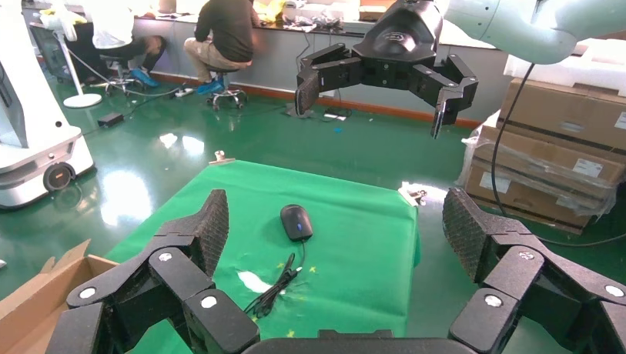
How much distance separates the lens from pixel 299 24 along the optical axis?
303.2 centimetres

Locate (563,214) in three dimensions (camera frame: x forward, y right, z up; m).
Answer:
(1.737, 1.320, -0.197)

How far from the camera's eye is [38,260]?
5.001 ft

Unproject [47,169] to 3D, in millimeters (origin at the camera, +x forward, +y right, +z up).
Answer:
(1907, -1516, 42)

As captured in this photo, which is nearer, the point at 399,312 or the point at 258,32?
the point at 399,312

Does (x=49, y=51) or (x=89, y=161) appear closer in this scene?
(x=89, y=161)

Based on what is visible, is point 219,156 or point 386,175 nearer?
point 219,156

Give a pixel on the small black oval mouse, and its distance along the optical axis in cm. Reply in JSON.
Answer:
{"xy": [296, 222], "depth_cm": 72.4}

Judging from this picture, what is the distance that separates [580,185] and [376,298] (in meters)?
1.599

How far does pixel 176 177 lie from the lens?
7.143 ft

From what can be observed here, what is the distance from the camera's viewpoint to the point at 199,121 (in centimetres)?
291.3

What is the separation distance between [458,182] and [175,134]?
2.145 metres

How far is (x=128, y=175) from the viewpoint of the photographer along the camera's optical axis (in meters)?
2.168

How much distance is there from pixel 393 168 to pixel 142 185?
164.6cm

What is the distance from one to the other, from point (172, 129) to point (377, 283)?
2.546 m

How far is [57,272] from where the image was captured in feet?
1.848

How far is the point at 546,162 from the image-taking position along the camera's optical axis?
5.458ft

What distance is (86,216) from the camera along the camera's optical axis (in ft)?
5.910
